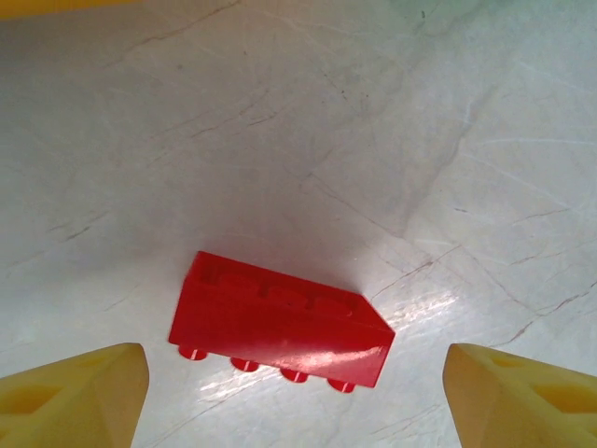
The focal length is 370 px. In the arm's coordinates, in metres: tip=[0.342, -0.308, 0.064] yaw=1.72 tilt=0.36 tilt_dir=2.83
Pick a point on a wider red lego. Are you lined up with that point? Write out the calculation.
Wider red lego: pixel (247, 313)
Going straight down, the gripper lands at: (288, 342)
Offset right in the image: about -0.011 m
Offset up in the image: about 0.010 m
Image right, in the arm's axes = (cos(yaw), sin(yaw)) = (cos(1.72), sin(1.72)) = (-0.149, 0.989)
Image up, in the arm's axes = (-sin(yaw), cos(yaw)) = (-0.989, -0.149)
Move = offset right * image right + offset up * image up = -0.011 * (-0.149, 0.989) + 0.010 * (-0.989, -0.149) = (-0.008, -0.012) m
Goal = tip + move = (0.342, -0.308) + (-0.008, -0.012) = (0.334, -0.320) m
Length of the move = sqrt((-0.008)^2 + (-0.012)^2) = 0.014 m
Lined up (within 0.02 m)? 0.014 < 0.02, so yes
